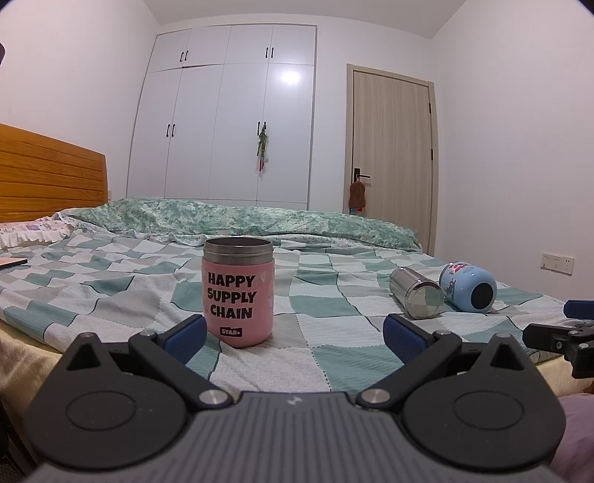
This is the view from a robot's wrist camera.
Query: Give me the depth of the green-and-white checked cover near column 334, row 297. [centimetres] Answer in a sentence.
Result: The green-and-white checked cover near column 334, row 297 sits 48.6 centimetres from the camera.
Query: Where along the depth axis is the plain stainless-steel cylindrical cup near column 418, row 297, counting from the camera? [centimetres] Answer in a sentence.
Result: The estimated depth of the plain stainless-steel cylindrical cup near column 418, row 297 from the camera is 37.9 centimetres.
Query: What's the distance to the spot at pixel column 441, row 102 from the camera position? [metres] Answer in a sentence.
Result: In camera coordinates, the spot at pixel column 441, row 102 has a depth of 2.204 metres.
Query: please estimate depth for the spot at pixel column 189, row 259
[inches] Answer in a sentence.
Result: In camera coordinates, the spot at pixel column 189, row 259 has a depth of 28.3 inches.
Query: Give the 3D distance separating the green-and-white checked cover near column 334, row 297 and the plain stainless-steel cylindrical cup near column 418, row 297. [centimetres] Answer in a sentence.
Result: Between the green-and-white checked cover near column 334, row 297 and the plain stainless-steel cylindrical cup near column 418, row 297, the distance is 15.6 centimetres.
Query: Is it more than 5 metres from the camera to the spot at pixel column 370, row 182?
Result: No
